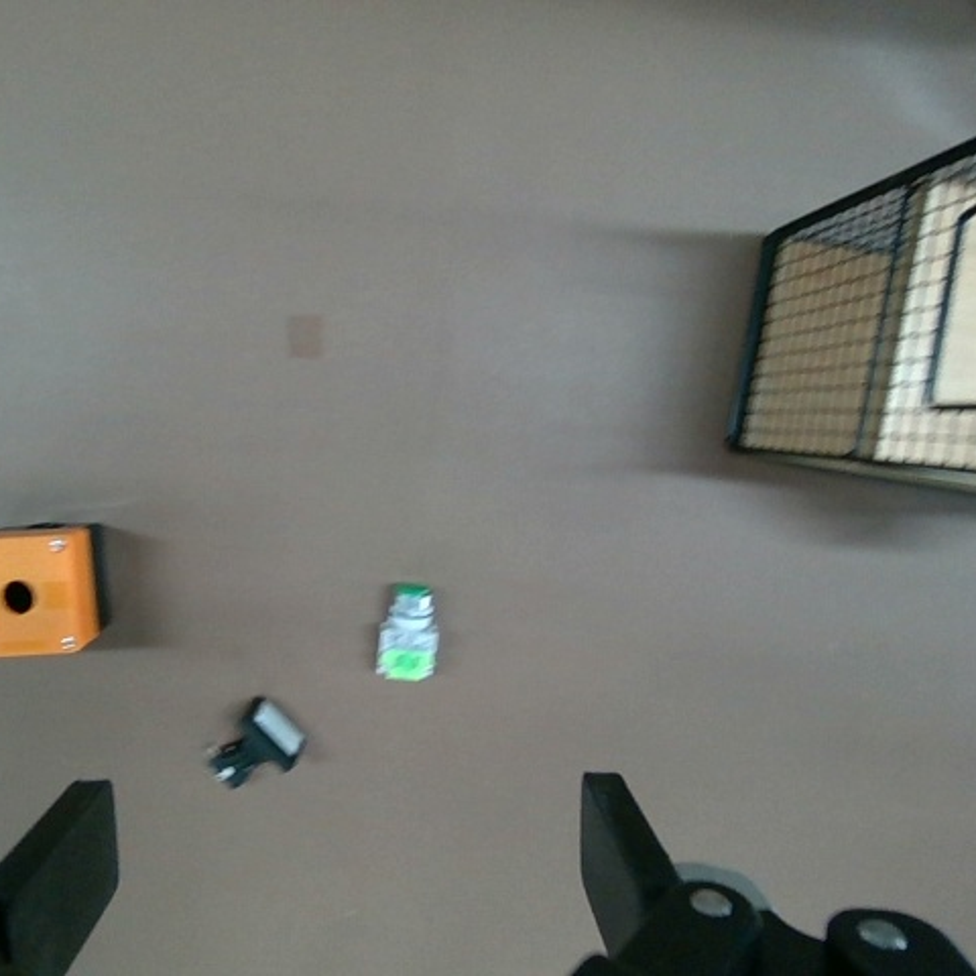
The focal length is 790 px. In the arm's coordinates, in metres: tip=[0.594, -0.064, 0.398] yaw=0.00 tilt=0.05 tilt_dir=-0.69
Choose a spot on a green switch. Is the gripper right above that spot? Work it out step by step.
Green switch: pixel (409, 633)
Where the gripper would land: (367, 516)
Gap right in the image ≈ 0.027 m
Gap up in the image ≈ -0.078 m
Image right, in the arm's axes = (cos(yaw), sin(yaw)) = (cos(0.00), sin(0.00)) = (1.000, 0.000)
Image up, in the arm's axes = (-sin(yaw), cos(yaw)) = (0.000, 1.000)
Move = gap right × image right + gap up × image up = 0.027 × (1.000, 0.000) + (-0.078) × (0.000, 1.000) = (0.027, -0.078) m
New position = tip + move = (0.594, -0.064) + (0.027, -0.078) = (0.621, -0.142) m
Length of the move = √(0.027² + (-0.078)²) = 0.083 m
Lined up (within 0.02 m)? 0.083 ≥ 0.02, so no
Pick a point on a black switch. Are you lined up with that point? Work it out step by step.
Black switch: pixel (257, 741)
Where the gripper would land: (367, 516)
Gap right in the image ≈ -0.080 m
Gap up in the image ≈ -0.150 m
Image right, in the arm's axes = (cos(yaw), sin(yaw)) = (cos(0.00), sin(0.00)) = (1.000, 0.000)
Image up, in the arm's axes = (-sin(yaw), cos(yaw)) = (0.000, 1.000)
Move = gap right × image right + gap up × image up = -0.080 × (1.000, 0.000) + (-0.150) × (0.000, 1.000) = (-0.080, -0.150) m
New position = tip + move = (0.594, -0.064) + (-0.080, -0.150) = (0.514, -0.214) m
Length of the move = √((-0.080)² + (-0.150)²) = 0.170 m
Lined up (within 0.02 m)? 0.170 ≥ 0.02, so no
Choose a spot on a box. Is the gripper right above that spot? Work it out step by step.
Box: pixel (29, 594)
Where the gripper would land: (367, 516)
Gap right in the image ≈ -0.218 m
Gap up in the image ≈ -0.036 m
Image right, in the arm's axes = (cos(yaw), sin(yaw)) = (cos(0.00), sin(0.00)) = (1.000, 0.000)
Image up, in the arm's axes = (-sin(yaw), cos(yaw)) = (0.000, 1.000)
Move = gap right × image right + gap up × image up = -0.218 × (1.000, 0.000) + (-0.036) × (0.000, 1.000) = (-0.218, -0.036) m
New position = tip + move = (0.594, -0.064) + (-0.218, -0.036) = (0.376, -0.100) m
Length of the move = √((-0.218)² + (-0.036)²) = 0.221 m
Lined up (within 0.02 m)? 0.221 ≥ 0.02, so no
